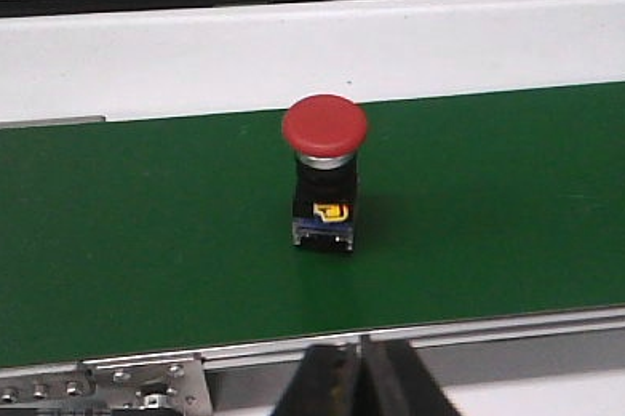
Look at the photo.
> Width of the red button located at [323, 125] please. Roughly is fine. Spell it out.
Four centimetres
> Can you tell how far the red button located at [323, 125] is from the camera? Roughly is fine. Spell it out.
Thirty-four centimetres
